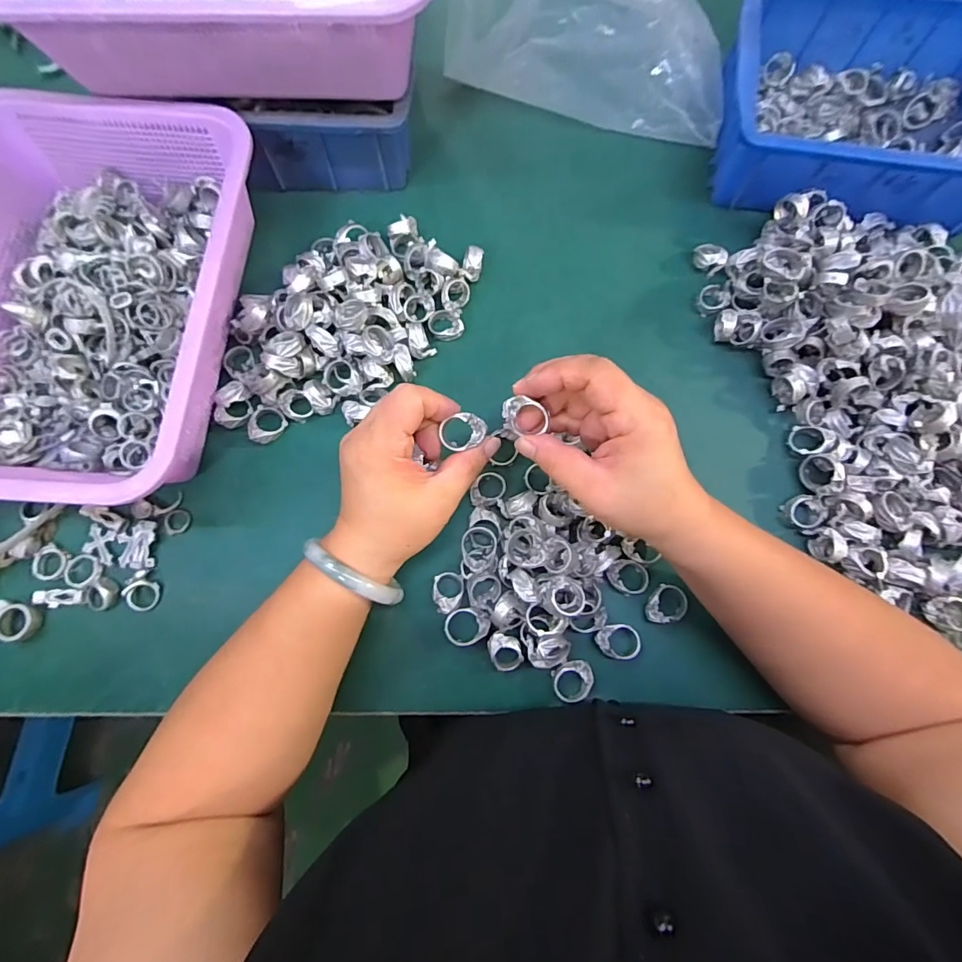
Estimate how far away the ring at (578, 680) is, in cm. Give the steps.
Opposite edges: (573, 659), (573, 703)
Physical size ≈ 3.1 cm
Size in the image = 703 - 659 = 44 px
Focal length ≈ 460 px
Distance from the camera = focal length × physical size / size in the image = 460 × 3.1 / 44 = 32.4 cm
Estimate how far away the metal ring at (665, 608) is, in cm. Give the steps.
Opposite edges: (645, 606), (688, 606)
Physical size ≈ 3.2 cm
Size in the image = 688 - 645 = 43 px
Distance from the camera = focal length × physical size / size in the image = 460 × 3.2 / 43 = 34.2 cm
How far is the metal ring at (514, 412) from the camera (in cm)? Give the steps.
Opposite edges: (501, 415), (549, 415)
Physical size ≈ 2.8 cm
Size in the image = 549 - 501 = 48 px
Distance from the camera = focal length × physical size / size in the image = 460 × 2.8 / 48 = 26.8 cm
